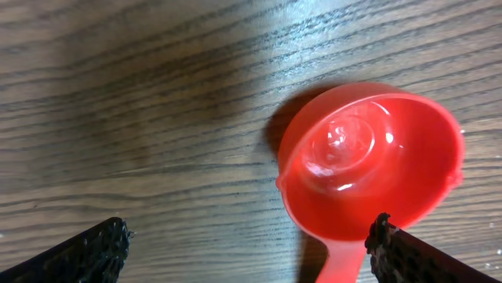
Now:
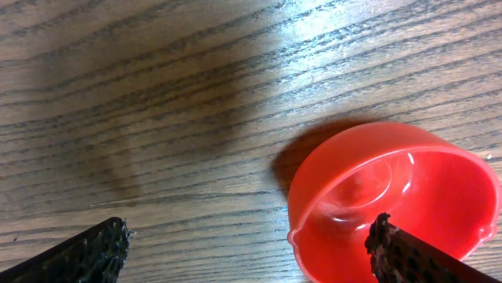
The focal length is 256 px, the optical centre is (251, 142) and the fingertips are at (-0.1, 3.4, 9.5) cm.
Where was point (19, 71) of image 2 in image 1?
[42, 51]
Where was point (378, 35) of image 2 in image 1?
[359, 20]
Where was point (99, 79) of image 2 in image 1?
[112, 59]
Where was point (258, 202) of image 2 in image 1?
[254, 173]
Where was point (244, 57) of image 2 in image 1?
[241, 39]
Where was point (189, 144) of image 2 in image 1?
[191, 118]
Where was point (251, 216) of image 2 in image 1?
[248, 185]
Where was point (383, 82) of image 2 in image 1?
[364, 62]
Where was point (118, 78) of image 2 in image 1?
[130, 57]
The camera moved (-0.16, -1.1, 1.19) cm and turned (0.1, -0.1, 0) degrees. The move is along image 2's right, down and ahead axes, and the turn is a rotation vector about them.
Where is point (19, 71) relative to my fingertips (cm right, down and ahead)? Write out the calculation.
Same point in image 1: (42, 51)
Lens distortion: small
With the camera's turn undone = (42, 51) rotated by (-0.1, 0.1, 0) degrees = (43, 52)
Shift in x = 43 - 19 = 24 px
Pixels from centre = 43 - 251 = -208 px
Depth = (focal length × move right - pixels from centre × move ahead) / shift = (256 × (-0.16) - (-208) × 1.19) / 24 = (-40.96 - (-247.52)) / 24 = 206.56 / 24 = 8.6 cm
Right of the camera = (x - centre x) × depth / focal length = (19 - 251) × 8.6 / 256 = -7.8 cm
Down from the camera = (y - centre y) × depth / focal length = (71 - 142) × 8.6 / 256 = -2.4 cm
Offset = (right, down, depth) - fingertips = (-7.8, -2.4, 8.6) - (-0.1, 3.4, 9.5) = (-7.7, -5.8, -0.9) cm
Would the fingertips close on that exact spot? no
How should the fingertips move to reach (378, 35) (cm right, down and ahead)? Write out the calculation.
Same point in image 1: (359, 20)
Lens distortion: small
With the camera's turn undone = (359, 20) rotated by (-0.1, 0.1, 0) degrees = (359, 20)
Shift in x = 359 - 378 = -19 px
Pixels from centre = 359 - 251 = 108 px
Depth = (focal length × move right - pixels from centre × move ahead) / shift = (256 × (-0.16) - 108 × 1.19) / (-19) = (-40.96 - 128.52) / (-19) = -169.48 / (-19) = 8.9 cm
Right of the camera = (x - centre x) × depth / focal length = (378 - 251) × 8.9 / 256 = 4.4 cm
Down from the camera = (y - centre y) × depth / focal length = (35 - 142) × 8.9 / 256 = -3.7 cm
Offset = (right, down, depth) - fingertips = (4.4, -3.7, 8.9) - (-0.1, 3.4, 9.5) = (4.5, -7.1, -0.6) cm
Would the fingertips close on that exact spot? no
